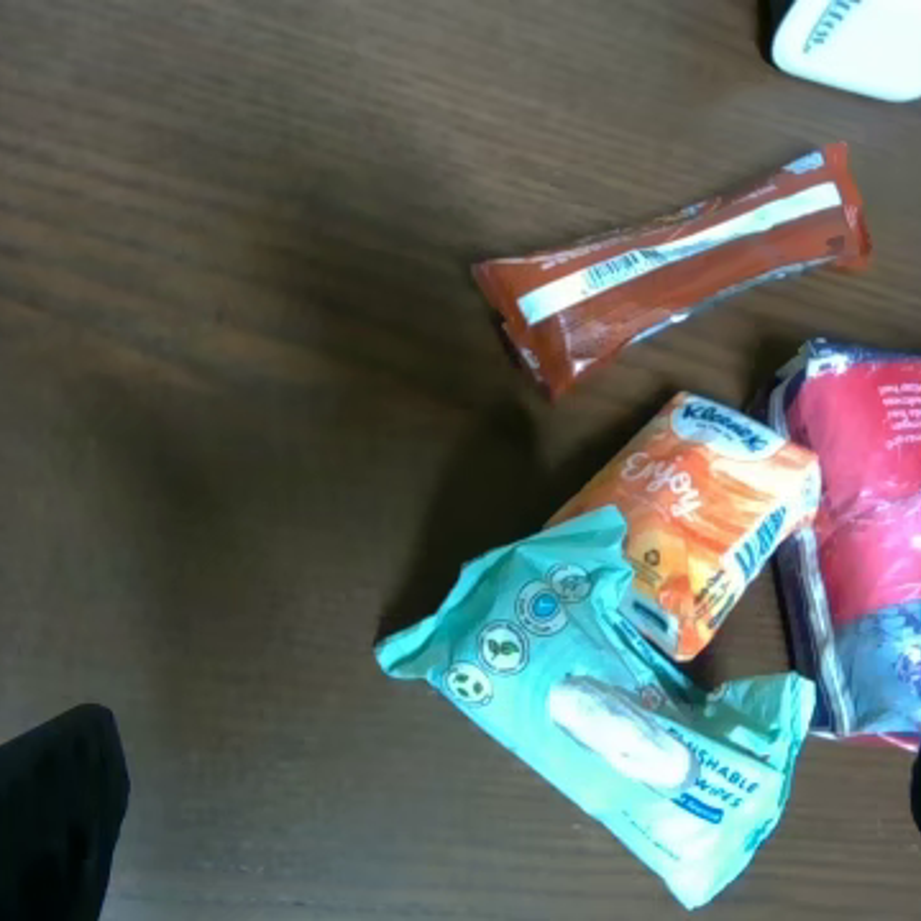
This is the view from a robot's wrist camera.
Relative to the gripper's fingertips, the teal packet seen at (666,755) is positioned 3.9 centimeters right, 8.9 centimeters down and 8.7 centimeters forward.
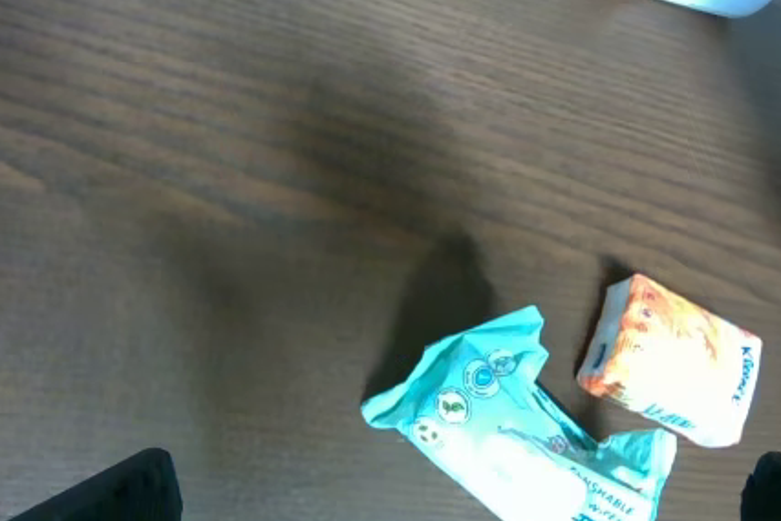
Relative to the gripper's fingertips, the teal packet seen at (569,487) is positioned 4.0 centimeters right, 8.8 centimeters down and 8.6 centimeters forward.
